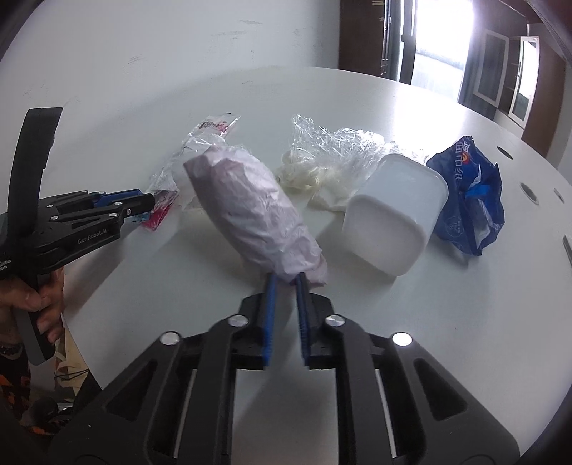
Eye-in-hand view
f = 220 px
lens-to-spot at pixel (372, 309) distance: 128 mm.
the spot at pixel (405, 196) depth (from camera): 115 mm.
the spot at pixel (372, 309)–the spot at pixel (332, 322) distance: 67 mm.
